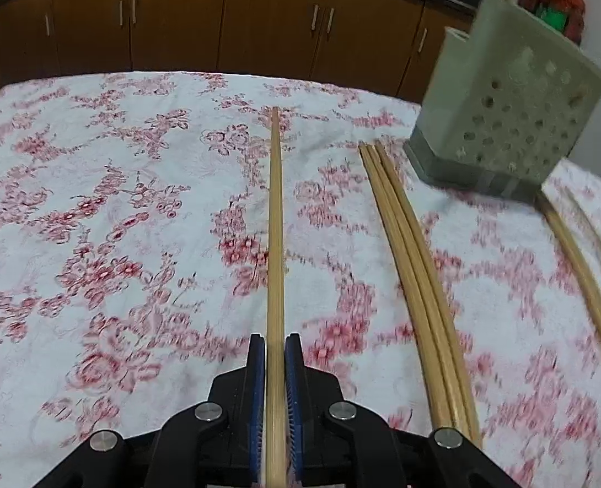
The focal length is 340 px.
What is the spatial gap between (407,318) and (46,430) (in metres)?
0.162

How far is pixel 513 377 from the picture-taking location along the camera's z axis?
138mm

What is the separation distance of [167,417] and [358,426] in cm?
7.3

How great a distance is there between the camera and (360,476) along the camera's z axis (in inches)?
2.11

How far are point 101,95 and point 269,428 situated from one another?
304 millimetres

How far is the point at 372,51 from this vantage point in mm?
1195

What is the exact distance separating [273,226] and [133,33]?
1385 mm

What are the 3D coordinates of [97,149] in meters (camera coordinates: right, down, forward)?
(-0.138, -0.067, 0.198)

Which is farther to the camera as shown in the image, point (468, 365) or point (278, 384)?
point (468, 365)

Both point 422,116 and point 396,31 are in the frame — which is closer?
point 422,116

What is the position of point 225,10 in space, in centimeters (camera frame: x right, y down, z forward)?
(-26.1, -89.2, 104.4)

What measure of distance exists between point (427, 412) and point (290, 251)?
99mm

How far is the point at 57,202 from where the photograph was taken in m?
0.159

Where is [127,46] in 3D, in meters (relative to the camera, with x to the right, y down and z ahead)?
(-0.686, -0.826, 1.092)

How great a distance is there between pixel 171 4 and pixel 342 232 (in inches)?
52.01

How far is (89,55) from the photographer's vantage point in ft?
3.556

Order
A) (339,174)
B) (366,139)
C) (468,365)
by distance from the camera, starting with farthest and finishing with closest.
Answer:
(366,139), (339,174), (468,365)

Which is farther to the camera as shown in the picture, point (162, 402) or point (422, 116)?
point (422, 116)

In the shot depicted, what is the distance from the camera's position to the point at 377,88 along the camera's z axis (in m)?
1.322

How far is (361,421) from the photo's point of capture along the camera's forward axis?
71 millimetres

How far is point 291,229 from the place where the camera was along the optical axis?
0.177 meters

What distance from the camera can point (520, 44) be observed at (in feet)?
0.474

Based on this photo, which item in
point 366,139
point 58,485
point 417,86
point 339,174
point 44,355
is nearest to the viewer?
point 58,485
